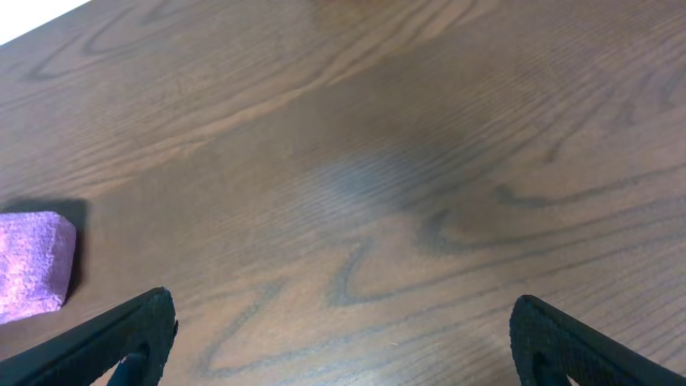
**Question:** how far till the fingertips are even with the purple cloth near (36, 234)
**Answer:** 22.0cm

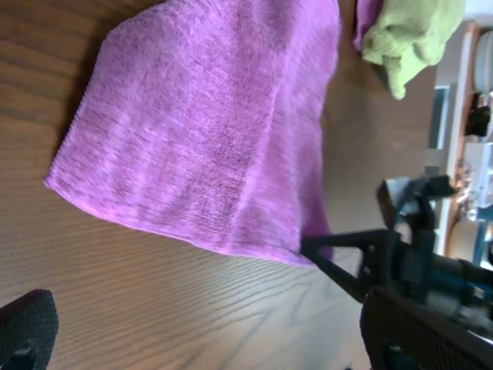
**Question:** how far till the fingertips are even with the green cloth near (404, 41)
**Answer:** 37.3cm

